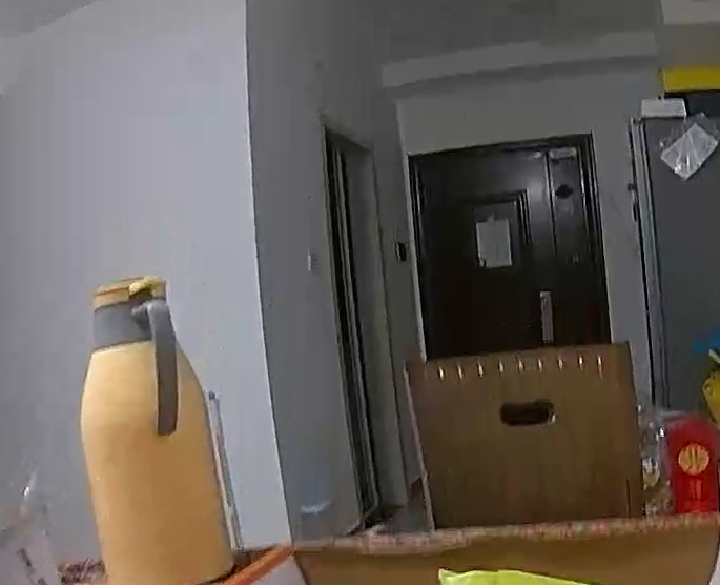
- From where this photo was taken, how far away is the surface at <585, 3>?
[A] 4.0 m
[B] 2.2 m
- [A]
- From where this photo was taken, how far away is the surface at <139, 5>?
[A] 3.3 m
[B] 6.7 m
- [A]
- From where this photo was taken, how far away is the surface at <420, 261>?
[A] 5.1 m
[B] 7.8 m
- [A]
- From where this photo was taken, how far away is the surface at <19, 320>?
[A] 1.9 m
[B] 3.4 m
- [B]
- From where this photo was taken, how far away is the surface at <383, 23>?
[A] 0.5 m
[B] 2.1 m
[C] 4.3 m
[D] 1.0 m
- [C]
